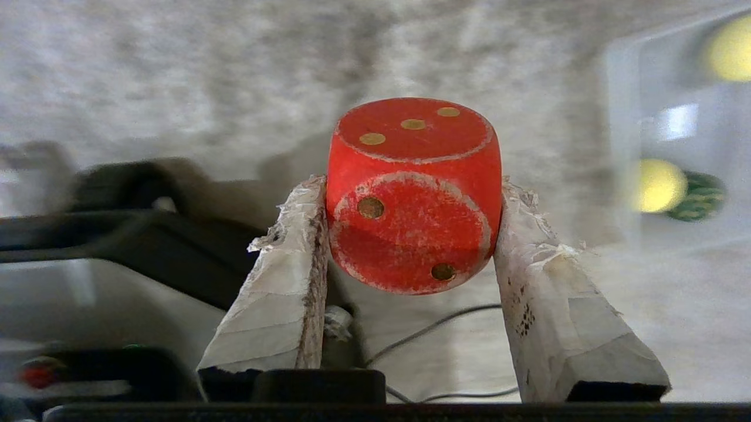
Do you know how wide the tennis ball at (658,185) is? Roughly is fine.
6cm
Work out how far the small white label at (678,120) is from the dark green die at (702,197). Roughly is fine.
10cm
